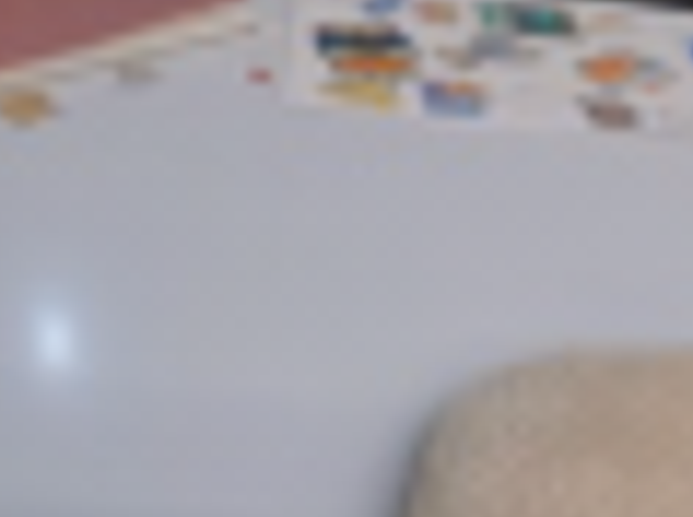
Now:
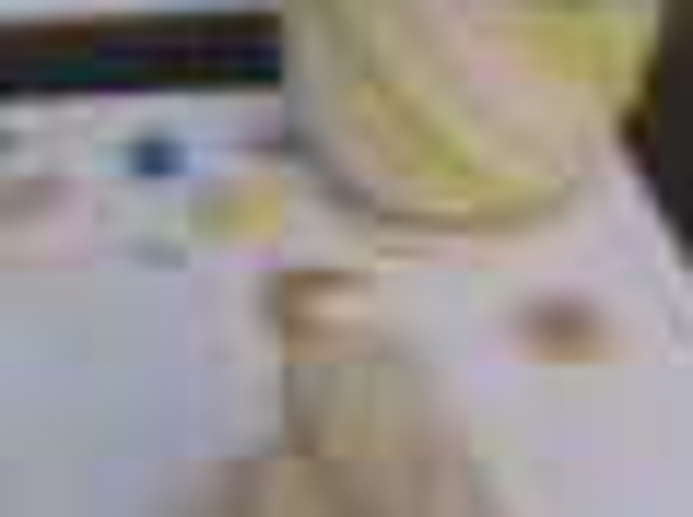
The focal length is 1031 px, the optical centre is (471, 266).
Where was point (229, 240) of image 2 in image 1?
out of view
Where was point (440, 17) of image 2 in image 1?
out of view
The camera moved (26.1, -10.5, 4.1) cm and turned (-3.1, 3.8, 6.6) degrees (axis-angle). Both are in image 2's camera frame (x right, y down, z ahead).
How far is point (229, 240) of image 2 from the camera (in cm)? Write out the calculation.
In image 1: out of view, so can't triangulate
Estimated depth ≈ 48.9 cm
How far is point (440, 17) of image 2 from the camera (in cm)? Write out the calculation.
In image 1: out of view, so can't triangulate
Estimated depth ≈ 39.6 cm
